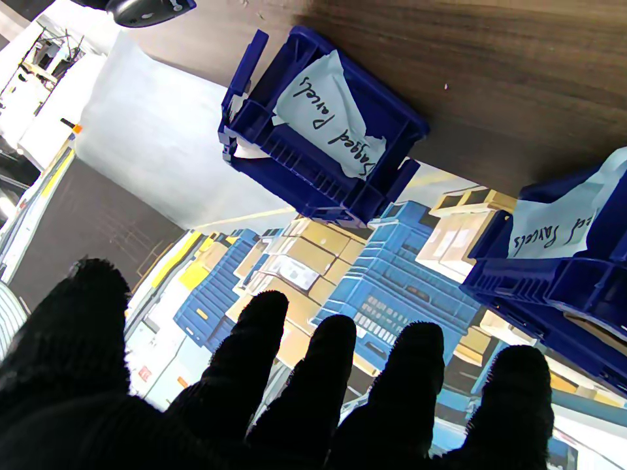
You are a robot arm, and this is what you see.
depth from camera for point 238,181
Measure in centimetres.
About 74.9 centimetres
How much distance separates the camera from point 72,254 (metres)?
About 0.806 metres
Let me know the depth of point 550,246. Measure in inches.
About 13.1 inches
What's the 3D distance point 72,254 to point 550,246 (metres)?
About 0.916 metres
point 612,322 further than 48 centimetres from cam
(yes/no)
No
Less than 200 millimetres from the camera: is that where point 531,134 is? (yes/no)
No
